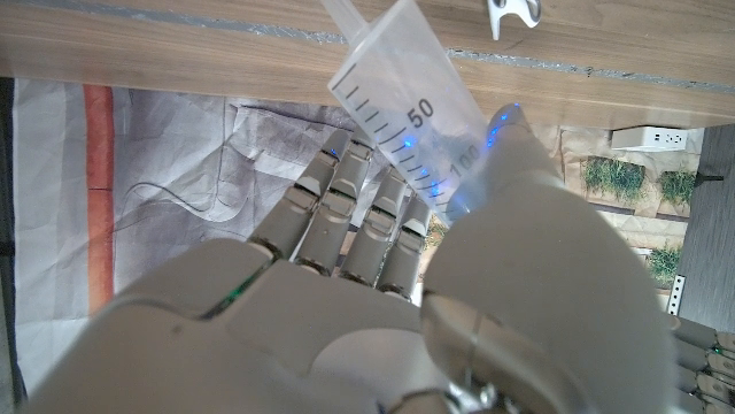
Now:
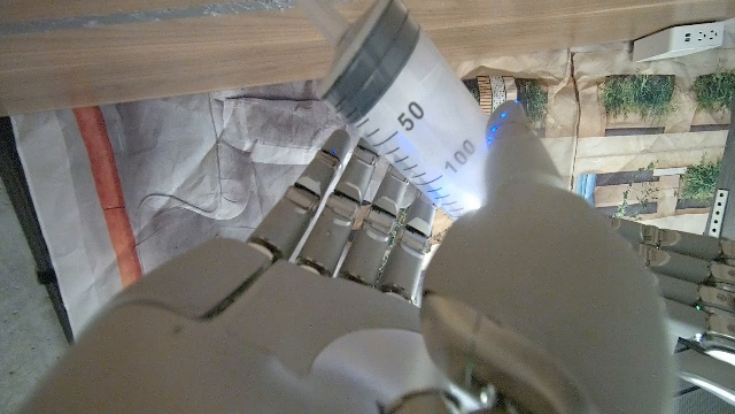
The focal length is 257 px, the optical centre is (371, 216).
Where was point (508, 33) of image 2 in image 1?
[510, 103]
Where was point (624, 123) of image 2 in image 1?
[601, 200]
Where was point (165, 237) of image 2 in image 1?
[148, 229]
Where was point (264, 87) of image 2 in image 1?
[280, 103]
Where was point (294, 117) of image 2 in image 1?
[304, 136]
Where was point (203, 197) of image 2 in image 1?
[197, 195]
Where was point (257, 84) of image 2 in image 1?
[274, 99]
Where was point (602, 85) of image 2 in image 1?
[585, 163]
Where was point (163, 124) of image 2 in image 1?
[173, 117]
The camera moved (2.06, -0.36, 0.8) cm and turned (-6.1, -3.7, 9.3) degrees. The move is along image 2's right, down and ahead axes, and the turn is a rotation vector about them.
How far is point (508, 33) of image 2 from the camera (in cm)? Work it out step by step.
Match in image 1: (510, 103)
Lens distortion: small, but non-square pixels can throw off triangulation
Depth by eye: about 42.6 cm
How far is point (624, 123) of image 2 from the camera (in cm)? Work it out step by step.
Match in image 1: (601, 200)
Lens distortion: small, but non-square pixels can throw off triangulation
Depth by eye: about 60.8 cm
